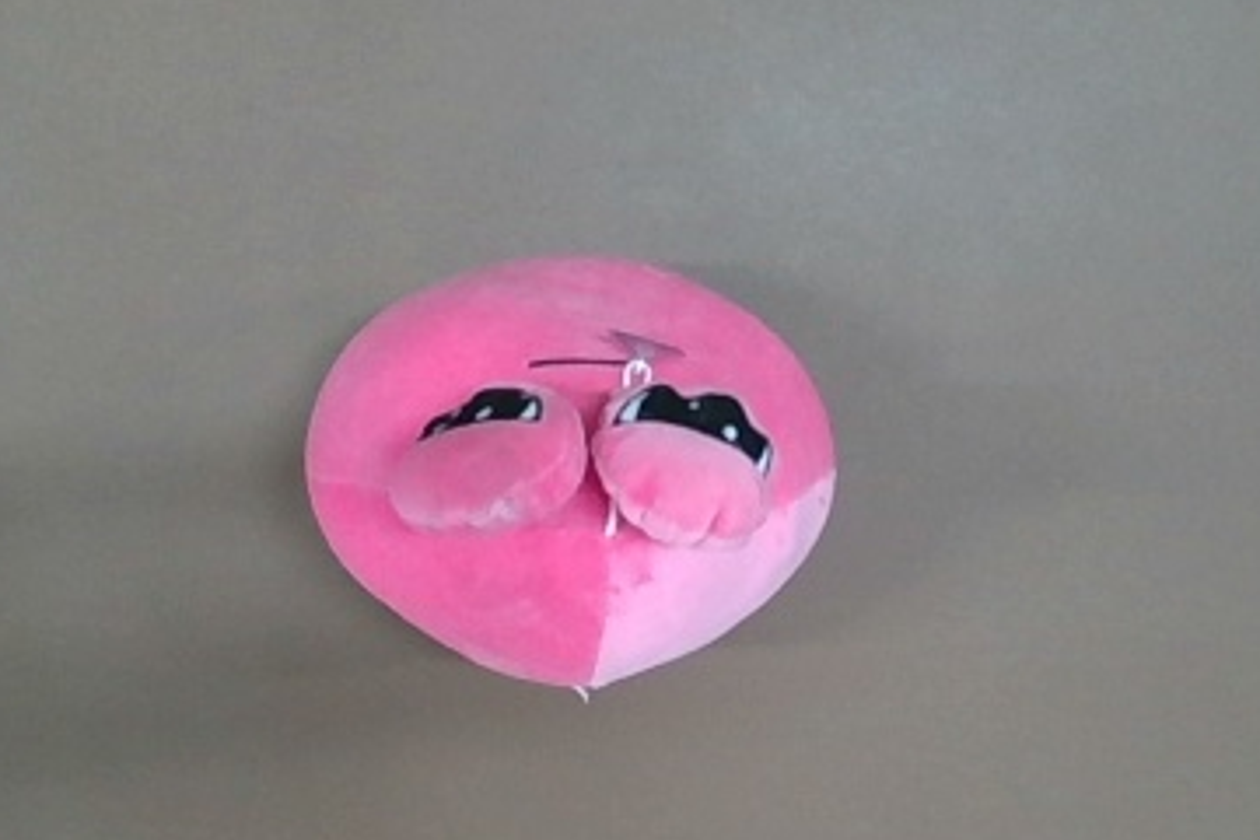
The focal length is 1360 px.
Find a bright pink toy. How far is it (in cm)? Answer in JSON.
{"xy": [568, 456], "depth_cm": 38.5}
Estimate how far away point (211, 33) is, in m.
0.54
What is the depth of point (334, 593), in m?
0.58
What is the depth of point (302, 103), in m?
0.55
